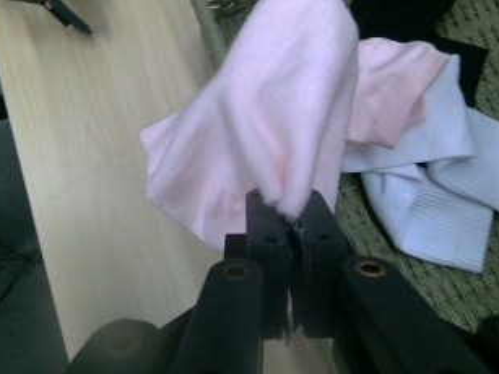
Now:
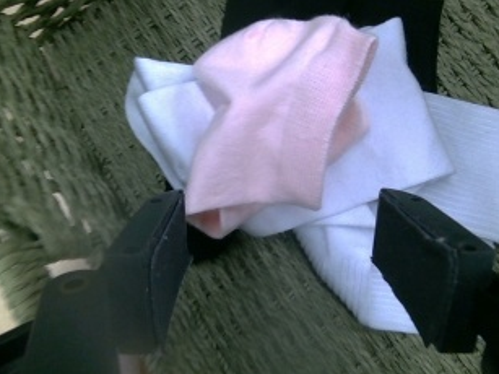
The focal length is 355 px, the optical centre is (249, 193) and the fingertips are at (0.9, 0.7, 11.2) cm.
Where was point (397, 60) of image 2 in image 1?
[453, 80]
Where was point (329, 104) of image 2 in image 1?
[414, 88]
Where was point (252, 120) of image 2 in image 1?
[365, 90]
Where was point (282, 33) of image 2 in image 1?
[388, 47]
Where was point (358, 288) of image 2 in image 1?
[399, 219]
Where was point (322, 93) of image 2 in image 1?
[411, 82]
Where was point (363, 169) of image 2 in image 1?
[417, 143]
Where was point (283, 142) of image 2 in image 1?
[380, 107]
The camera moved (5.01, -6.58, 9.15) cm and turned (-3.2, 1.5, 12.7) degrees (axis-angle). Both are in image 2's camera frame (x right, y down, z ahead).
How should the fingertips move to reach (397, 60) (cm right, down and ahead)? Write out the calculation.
Match in image 1: (453, 80)
Lens distortion: small
With the camera's turn undone = (453, 80) rotated by (3.2, -1.5, -12.7) degrees = (413, 18)
Parallax in y = 18 − 60 = -42 px
Pixels from centre = 18 − 193 = -175 px
Depth = (focal length × move down − pixels from centre × move ahead) / parallax = (355 × (-6.58) − (-175) × 9.15) / (-42) = (-2335.9 − (-1601.25)) / (-42) = -734.65 / (-42) = 17.5 cm
Right of the camera = (x − centre x) × depth / focal length = (397 − 249) × 17.5 / 355 = 7.3 cm
Down from the camera = (y − centre y) × depth / focal length = (60 − 193) × 17.5 / 355 = -6.6 cm
Offset = (right, down, depth) − fingertips = (7.3, -6.6, 17.5) − (0.9, 0.7, 11.2) = (6.4, -7.3, 6.3) cm
Between the fingers? no
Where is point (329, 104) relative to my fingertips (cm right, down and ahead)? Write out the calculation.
Match in image 1: (414, 88)
Lens distortion: small
With the camera's turn undone = (414, 88) rotated by (3.2, -1.5, -12.7) degrees = (377, 34)
Parallax in y = 34 − 104 = -70 px
Pixels from centre = 34 − 193 = -159 px
Depth = (focal length × move down − pixels from centre × move ahead) / parallax = (355 × (-6.58) − (-159) × 9.15) / (-70) = (-2335.9 − (-1454.85)) / (-70) = -881.05 / (-70) = 12.6 cm
Right of the camera = (x − centre x) × depth / focal length = (329 − 249) × 12.6 / 355 = 2.8 cm
Down from the camera = (y − centre y) × depth / focal length = (104 − 193) × 12.6 / 355 = -3.2 cm
Offset = (right, down, depth) − fingertips = (2.8, -3.2, 12.6) − (0.9, 0.7, 11.2) = (1.9, -3.9, 1.4) cm
Between the fingers? no
